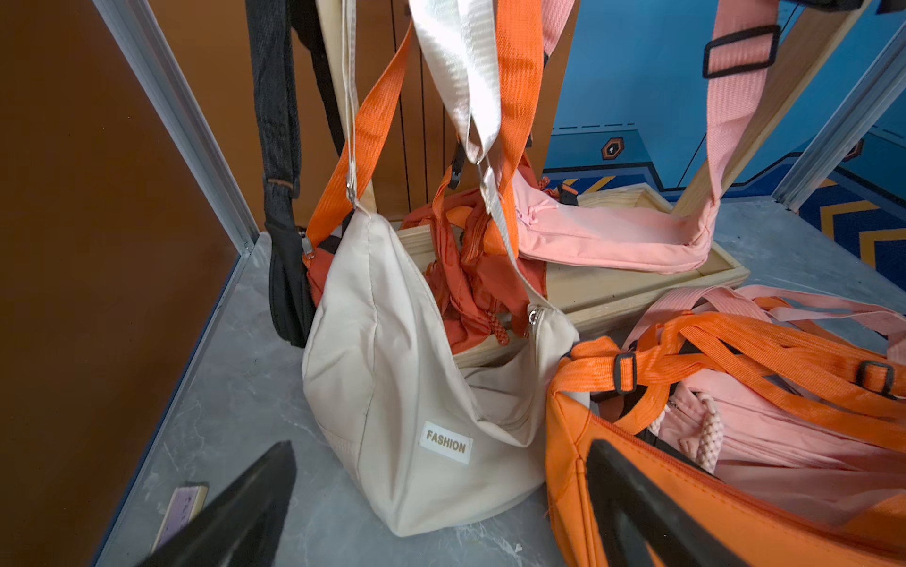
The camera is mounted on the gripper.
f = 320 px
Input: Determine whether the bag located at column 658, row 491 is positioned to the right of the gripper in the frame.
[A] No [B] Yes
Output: B
